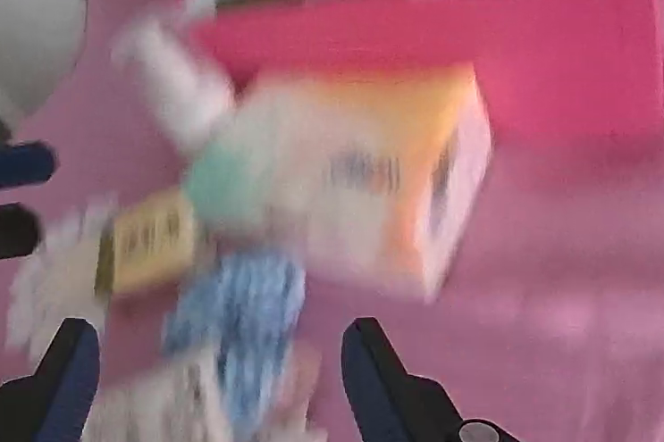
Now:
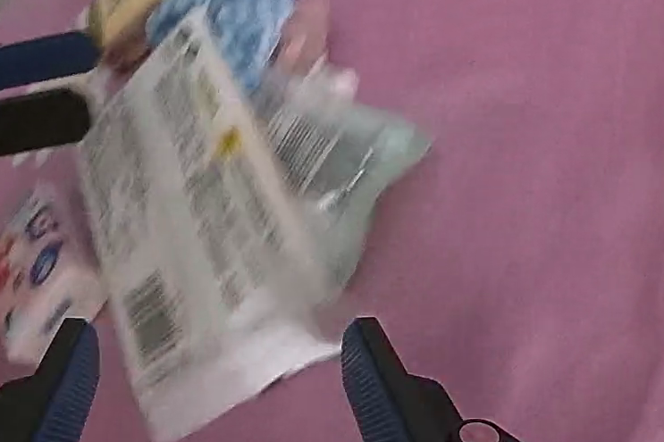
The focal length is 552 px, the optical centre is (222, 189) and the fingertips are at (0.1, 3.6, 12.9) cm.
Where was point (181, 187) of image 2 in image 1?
out of view
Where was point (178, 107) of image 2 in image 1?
out of view
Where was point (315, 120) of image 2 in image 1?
out of view
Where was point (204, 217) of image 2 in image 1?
out of view
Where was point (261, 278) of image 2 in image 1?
out of view
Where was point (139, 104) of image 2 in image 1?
[146, 427]
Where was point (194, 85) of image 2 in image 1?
[197, 441]
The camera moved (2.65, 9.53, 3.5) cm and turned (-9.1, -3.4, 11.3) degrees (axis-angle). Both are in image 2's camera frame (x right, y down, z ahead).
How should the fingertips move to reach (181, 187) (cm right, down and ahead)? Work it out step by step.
Same point in image 1: out of view, so can't triangulate
Depth by eye ≈ 17.2 cm
Right of the camera = (x − centre x) × depth / focal length = (181 − 222) × 17.2 / 552 = -1.3 cm
Down from the camera = (y − centre y) × depth / focal length = (187 − 189) × 17.2 / 552 = -0.1 cm
Offset = (right, down, depth) − fingertips = (-1.3, -0.1, 17.2) − (0.1, 3.6, 12.9) = (-1.4, -3.7, 4.3) cm
Between the fingers? no
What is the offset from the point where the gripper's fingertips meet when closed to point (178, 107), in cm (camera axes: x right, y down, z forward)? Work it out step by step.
Same point in image 1: out of view, so can't triangulate
Depth by eye ≈ 18.0 cm
Right of the camera = (x − centre x) × depth / focal length = (178 − 222) × 18.0 / 552 = -1.4 cm
Down from the camera = (y − centre y) × depth / focal length = (107 − 189) × 18.0 / 552 = -2.7 cm
Offset = (right, down, depth) − fingertips = (-1.4, -2.7, 18.0) − (0.1, 3.6, 12.9) = (-1.5, -6.3, 5.1) cm
Between the fingers? no
